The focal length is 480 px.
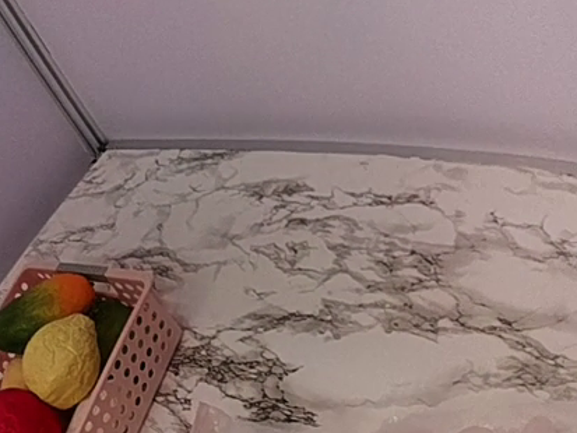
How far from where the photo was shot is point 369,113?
0.574 metres

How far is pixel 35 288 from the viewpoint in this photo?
1.382 feet

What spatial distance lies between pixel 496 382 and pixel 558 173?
24.8cm

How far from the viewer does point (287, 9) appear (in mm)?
509

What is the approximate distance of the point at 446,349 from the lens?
0.373m

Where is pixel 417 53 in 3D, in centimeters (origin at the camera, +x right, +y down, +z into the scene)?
(13.7, -17.5, 48.4)

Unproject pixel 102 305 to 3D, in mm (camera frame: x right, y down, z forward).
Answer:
(-186, 87, 453)

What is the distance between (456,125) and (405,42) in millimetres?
114

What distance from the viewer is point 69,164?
0.841m

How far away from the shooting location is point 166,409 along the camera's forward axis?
41.2 centimetres

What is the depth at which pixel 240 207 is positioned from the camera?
577 mm

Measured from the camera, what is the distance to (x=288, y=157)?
2.027ft

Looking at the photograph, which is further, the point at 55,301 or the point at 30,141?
the point at 30,141

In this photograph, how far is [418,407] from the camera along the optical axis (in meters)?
0.347

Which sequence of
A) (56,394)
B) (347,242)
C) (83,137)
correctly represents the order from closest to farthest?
(56,394) → (347,242) → (83,137)

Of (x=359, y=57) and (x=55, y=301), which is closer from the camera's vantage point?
(x=55, y=301)

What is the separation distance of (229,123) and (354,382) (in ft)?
1.438

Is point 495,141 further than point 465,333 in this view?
Yes

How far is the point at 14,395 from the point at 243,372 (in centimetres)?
20.7

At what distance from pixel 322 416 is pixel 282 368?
0.201 feet

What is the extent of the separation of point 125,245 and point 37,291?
190 millimetres

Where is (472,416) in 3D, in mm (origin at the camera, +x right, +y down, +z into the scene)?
(142, 149, 326)

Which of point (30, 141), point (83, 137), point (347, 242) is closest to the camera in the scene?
point (347, 242)
